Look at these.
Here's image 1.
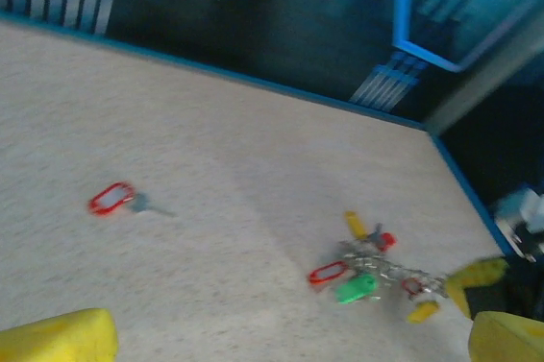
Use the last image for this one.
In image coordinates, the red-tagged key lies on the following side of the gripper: left.
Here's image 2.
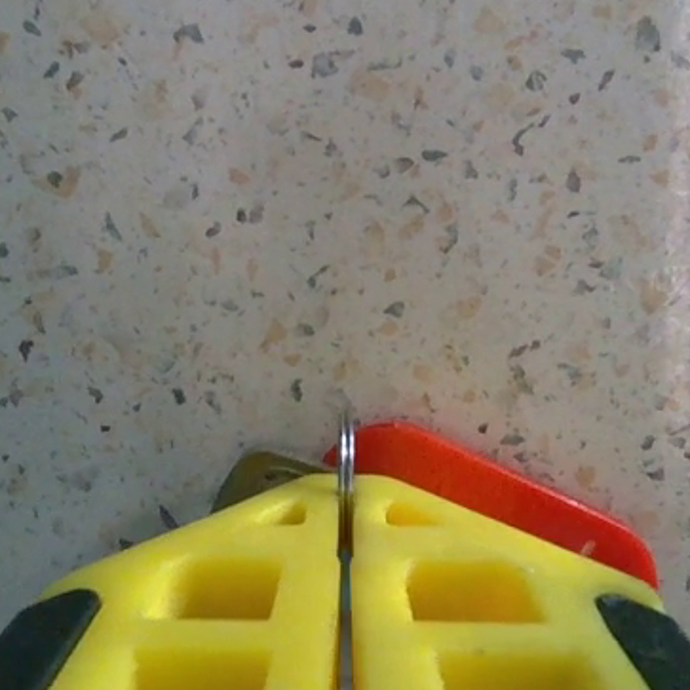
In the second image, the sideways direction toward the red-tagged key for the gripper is right.
